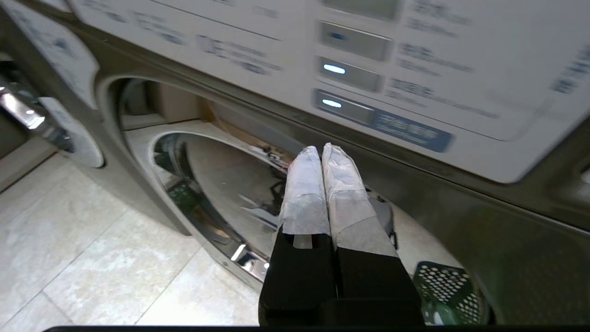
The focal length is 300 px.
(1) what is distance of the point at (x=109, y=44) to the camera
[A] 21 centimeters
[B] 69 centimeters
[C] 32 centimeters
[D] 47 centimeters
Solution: [A] 21 centimeters
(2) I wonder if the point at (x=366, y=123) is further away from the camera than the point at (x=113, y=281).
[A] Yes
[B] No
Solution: [B] No
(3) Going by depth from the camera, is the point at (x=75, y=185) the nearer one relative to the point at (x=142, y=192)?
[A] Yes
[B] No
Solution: [B] No
